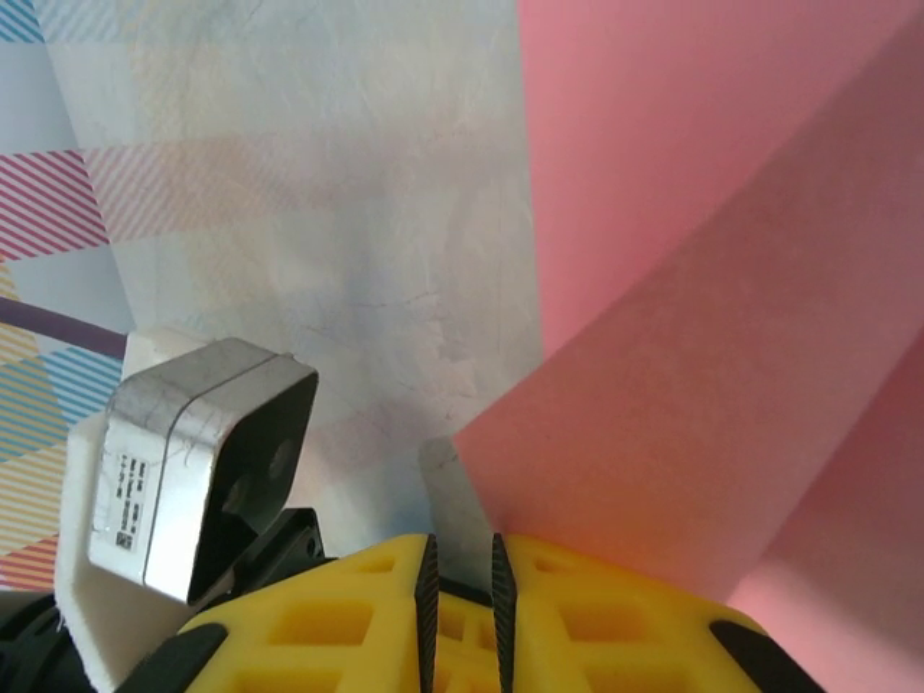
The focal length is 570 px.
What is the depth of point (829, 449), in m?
0.076
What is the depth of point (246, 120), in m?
0.190
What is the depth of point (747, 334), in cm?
8.1
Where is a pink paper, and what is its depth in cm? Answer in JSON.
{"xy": [666, 441], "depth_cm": 9.7}
